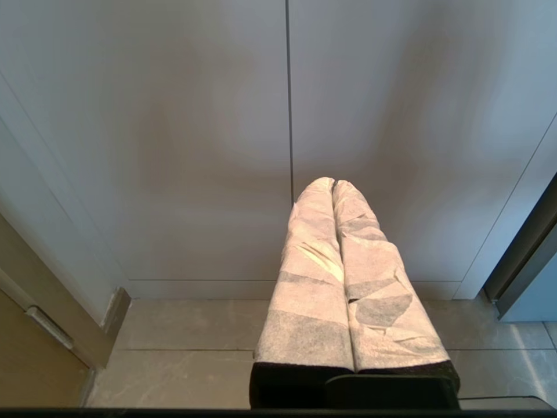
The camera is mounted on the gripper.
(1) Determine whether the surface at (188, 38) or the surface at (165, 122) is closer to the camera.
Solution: the surface at (188, 38)
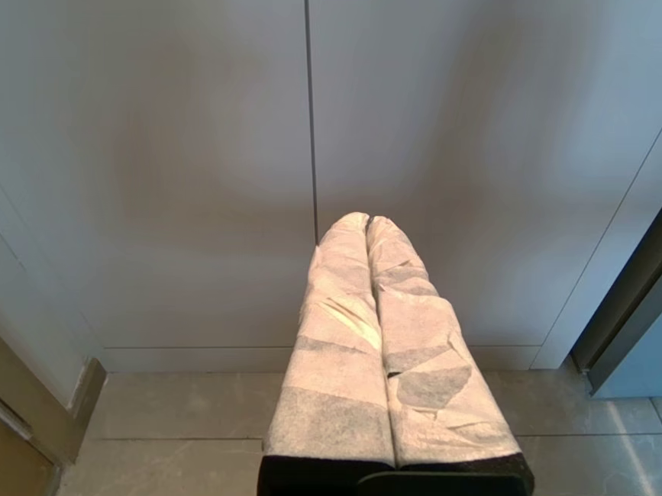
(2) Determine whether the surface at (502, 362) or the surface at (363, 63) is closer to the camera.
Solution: the surface at (363, 63)
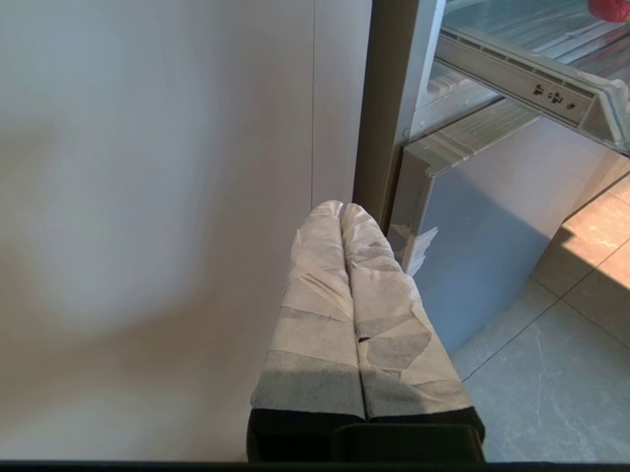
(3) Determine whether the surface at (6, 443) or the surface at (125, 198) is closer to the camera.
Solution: the surface at (125, 198)
